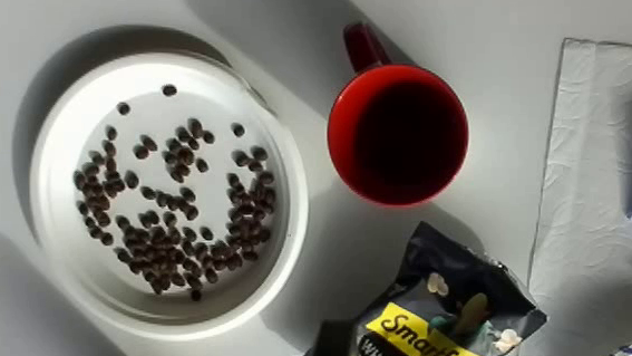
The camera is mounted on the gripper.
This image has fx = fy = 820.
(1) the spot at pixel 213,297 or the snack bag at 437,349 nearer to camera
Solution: The closer one is the snack bag at 437,349.
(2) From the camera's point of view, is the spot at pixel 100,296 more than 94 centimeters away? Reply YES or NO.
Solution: NO.
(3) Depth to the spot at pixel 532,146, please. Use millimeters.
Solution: Around 588 millimeters.
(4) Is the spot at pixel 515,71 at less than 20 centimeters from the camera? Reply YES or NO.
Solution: NO.
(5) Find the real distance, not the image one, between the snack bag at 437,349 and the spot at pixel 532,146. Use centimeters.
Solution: It comes to 16.3 centimeters.
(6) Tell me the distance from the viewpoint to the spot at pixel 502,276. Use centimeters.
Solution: Looks like 55.8 centimeters.
